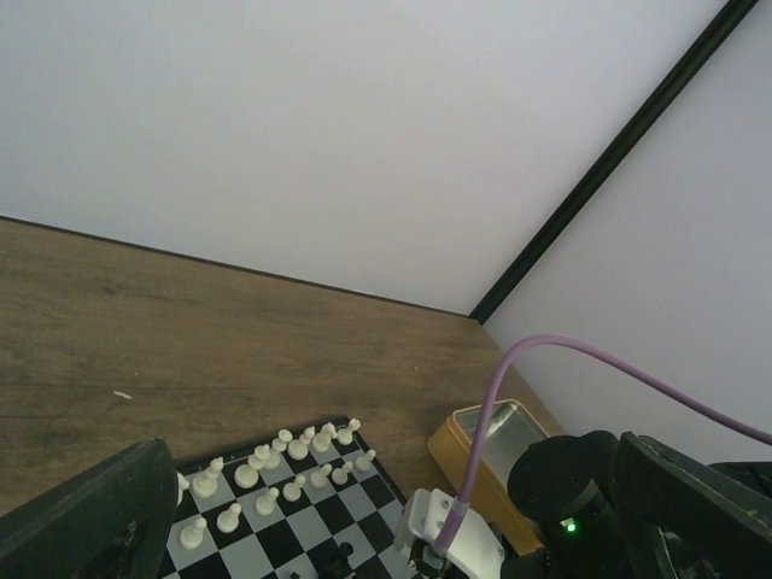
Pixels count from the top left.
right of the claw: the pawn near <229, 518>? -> no
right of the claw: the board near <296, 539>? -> no
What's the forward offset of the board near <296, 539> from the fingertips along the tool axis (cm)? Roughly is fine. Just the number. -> 19
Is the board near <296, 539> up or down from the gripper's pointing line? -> down
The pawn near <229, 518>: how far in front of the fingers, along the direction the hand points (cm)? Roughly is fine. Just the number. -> 18
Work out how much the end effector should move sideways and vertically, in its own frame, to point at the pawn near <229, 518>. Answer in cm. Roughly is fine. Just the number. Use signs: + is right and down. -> [-12, 23]
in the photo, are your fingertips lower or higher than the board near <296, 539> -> higher
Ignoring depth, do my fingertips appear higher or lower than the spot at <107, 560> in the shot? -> higher
